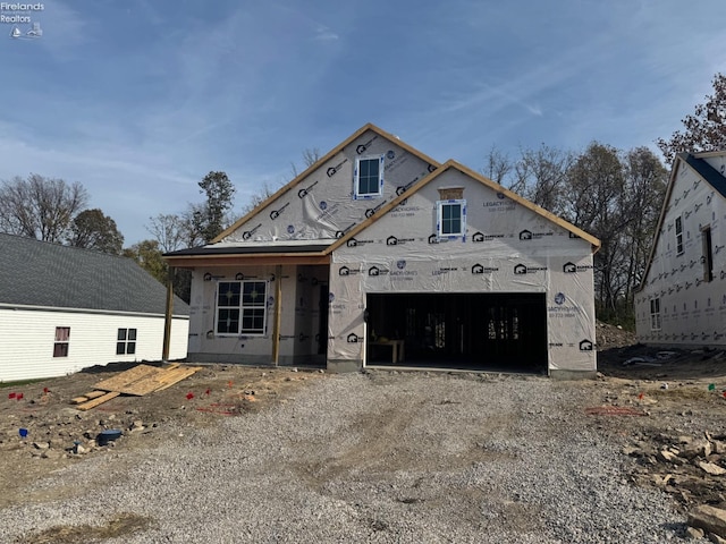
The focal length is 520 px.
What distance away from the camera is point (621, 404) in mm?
9414

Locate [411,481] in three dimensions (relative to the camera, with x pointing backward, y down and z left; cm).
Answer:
(-628, 252, -58)

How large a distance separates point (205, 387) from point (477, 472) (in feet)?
24.8

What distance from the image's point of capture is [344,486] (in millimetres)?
6156

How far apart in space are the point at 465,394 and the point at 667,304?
44.5 ft

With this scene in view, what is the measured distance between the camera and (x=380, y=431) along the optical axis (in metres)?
8.62

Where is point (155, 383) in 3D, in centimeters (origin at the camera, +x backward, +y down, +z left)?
(-1230, 263, 487)

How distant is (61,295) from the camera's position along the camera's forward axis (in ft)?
73.0

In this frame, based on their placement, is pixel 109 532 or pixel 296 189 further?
pixel 296 189

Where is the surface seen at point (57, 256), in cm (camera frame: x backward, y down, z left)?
(-2519, -74, 1473)

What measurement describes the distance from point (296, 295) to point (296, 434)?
7.26m

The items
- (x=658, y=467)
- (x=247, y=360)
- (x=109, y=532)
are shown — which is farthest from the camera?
(x=247, y=360)

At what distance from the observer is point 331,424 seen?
9141mm

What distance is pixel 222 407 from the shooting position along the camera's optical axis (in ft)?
34.0

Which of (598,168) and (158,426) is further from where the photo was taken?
(598,168)

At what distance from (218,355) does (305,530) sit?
1182 cm

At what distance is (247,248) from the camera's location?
16.2 m

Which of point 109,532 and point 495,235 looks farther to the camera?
point 495,235

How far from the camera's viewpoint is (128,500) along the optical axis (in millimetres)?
5934

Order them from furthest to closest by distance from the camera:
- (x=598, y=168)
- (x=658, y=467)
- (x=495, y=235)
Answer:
(x=598, y=168)
(x=495, y=235)
(x=658, y=467)

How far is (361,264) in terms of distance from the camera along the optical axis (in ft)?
46.9

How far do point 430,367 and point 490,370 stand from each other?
5.22 feet

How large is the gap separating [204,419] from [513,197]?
884 cm
